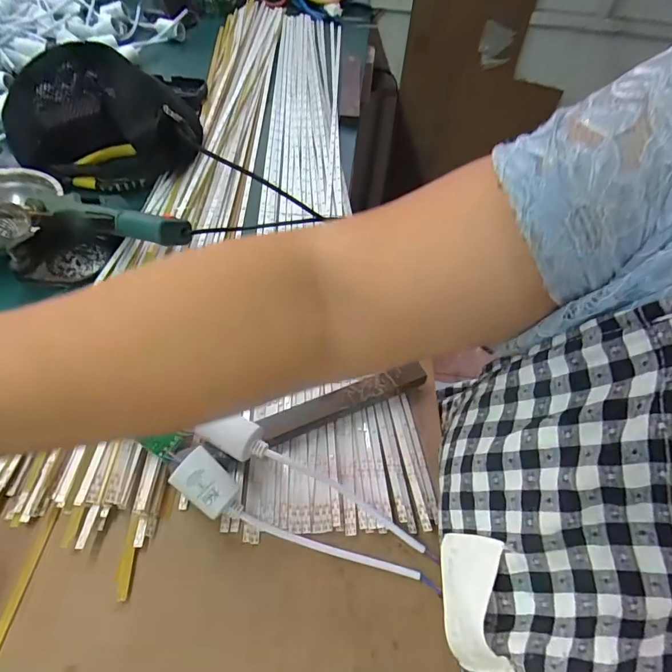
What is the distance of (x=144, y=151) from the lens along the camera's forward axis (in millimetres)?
521

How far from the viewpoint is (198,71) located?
742 mm

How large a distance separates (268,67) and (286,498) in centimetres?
65.1

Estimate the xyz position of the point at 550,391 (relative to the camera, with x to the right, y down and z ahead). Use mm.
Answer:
(102, 26, 204)

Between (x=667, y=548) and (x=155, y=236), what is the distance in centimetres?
41.5

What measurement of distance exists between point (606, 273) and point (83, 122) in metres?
0.57

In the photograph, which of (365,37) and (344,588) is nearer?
(344,588)

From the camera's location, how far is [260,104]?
622 millimetres

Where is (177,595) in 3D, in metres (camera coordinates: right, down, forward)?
(-0.106, 0.174, 0.287)

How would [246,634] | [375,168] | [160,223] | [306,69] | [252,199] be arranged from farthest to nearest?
1. [375,168]
2. [306,69]
3. [252,199]
4. [160,223]
5. [246,634]

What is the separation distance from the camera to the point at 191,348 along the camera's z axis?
208mm

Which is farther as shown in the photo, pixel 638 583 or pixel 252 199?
pixel 252 199

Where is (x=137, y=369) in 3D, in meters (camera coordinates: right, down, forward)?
(-0.093, 0.016, 0.200)

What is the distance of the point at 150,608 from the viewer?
28.1 cm

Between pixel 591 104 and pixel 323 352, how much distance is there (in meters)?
0.16

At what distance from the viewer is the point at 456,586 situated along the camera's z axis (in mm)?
207

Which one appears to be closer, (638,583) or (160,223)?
(638,583)

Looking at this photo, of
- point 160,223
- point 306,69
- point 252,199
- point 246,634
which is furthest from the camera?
point 306,69

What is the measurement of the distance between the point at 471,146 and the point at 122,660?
4.293 feet

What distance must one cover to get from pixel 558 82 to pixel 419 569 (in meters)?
0.96

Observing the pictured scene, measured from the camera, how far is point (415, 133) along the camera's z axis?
1.13m

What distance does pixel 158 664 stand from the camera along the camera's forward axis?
0.26m

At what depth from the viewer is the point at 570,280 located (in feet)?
0.61
